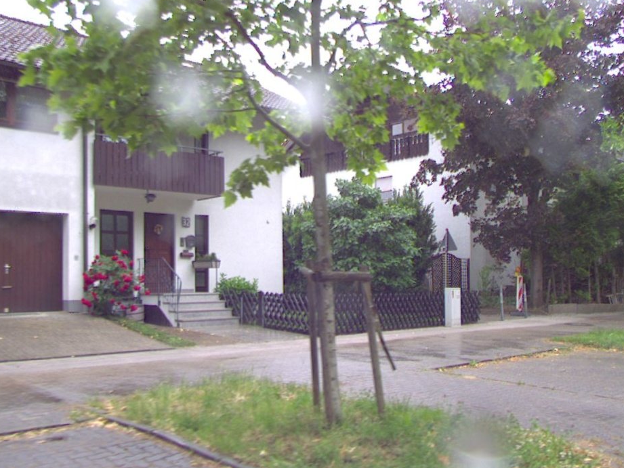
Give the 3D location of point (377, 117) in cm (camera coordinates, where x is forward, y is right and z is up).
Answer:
(757, 72, 124)

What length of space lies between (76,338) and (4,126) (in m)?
4.96

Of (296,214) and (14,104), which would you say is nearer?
(14,104)

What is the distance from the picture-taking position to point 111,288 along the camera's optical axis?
1478 centimetres

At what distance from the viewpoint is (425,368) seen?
32.7ft

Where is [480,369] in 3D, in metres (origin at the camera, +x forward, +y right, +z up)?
(10.52, 2.61, -2.02)

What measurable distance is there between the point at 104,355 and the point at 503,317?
43.3 feet

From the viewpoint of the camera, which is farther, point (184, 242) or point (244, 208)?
point (244, 208)

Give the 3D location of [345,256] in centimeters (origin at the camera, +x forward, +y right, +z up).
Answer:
(1715, 84, -55)

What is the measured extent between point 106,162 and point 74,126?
9.56 m

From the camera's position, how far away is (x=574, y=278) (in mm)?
25872

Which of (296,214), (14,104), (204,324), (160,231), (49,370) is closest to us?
(49,370)

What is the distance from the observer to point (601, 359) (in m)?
11.6

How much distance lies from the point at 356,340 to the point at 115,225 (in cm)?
717

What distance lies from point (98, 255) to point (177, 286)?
2.33 m

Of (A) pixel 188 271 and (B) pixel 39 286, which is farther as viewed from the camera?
(A) pixel 188 271

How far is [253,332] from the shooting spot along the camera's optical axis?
48.4 feet

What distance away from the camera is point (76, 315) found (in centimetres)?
1443

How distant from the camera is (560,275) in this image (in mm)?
23400

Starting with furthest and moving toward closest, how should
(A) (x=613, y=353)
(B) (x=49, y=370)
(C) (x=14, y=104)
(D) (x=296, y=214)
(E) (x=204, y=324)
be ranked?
1. (D) (x=296, y=214)
2. (E) (x=204, y=324)
3. (C) (x=14, y=104)
4. (A) (x=613, y=353)
5. (B) (x=49, y=370)

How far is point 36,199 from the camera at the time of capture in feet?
47.0

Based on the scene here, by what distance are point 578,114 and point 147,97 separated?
57.6 ft

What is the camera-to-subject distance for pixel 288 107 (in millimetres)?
7113
